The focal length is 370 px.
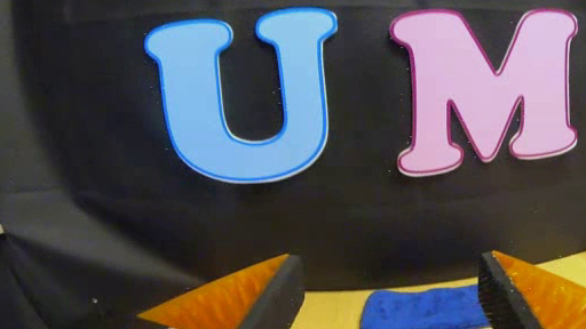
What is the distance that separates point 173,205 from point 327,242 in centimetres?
31.0

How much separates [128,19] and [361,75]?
1.477 ft

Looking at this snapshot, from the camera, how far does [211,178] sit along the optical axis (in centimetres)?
67.6

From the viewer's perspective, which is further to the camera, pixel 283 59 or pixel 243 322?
pixel 283 59

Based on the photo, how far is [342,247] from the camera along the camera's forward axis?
2.324 ft

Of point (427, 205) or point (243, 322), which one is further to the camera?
point (427, 205)

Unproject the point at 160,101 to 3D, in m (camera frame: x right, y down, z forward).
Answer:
(-0.244, -0.116, 0.637)

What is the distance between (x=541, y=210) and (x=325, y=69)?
537mm

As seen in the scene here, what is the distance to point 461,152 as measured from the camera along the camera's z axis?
23.63 inches

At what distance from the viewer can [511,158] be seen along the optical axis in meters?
0.59

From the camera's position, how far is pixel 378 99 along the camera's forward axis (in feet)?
1.93

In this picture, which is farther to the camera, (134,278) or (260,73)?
(134,278)

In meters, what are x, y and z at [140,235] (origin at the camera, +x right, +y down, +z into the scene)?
(-0.345, 0.191, 0.762)

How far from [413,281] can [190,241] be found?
468 millimetres

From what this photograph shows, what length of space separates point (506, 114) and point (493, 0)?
234 millimetres

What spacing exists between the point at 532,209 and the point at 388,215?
29.7 centimetres

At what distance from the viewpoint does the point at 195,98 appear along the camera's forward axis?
0.62m

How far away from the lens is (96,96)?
66.0 cm

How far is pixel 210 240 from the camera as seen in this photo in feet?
2.42

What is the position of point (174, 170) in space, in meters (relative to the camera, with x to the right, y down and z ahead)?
(-0.226, 0.022, 0.682)

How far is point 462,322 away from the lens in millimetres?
577

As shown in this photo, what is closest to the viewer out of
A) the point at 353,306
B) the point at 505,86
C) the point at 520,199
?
the point at 505,86

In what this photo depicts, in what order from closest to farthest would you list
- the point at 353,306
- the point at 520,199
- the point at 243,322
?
the point at 243,322
the point at 520,199
the point at 353,306
